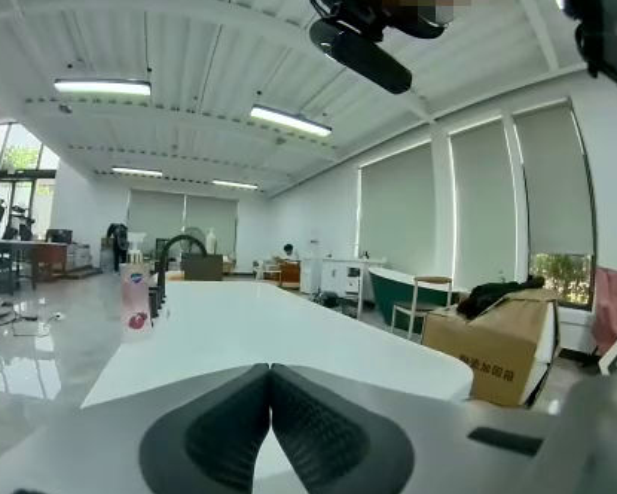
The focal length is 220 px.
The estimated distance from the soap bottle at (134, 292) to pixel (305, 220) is 5.05 meters.
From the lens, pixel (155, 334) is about 0.49 meters away.
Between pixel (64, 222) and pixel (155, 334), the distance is 6.28 meters.
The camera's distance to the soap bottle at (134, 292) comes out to 0.40 meters.
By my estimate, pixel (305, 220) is 5.39 meters from the camera.
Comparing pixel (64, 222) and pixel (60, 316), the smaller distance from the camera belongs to pixel (60, 316).
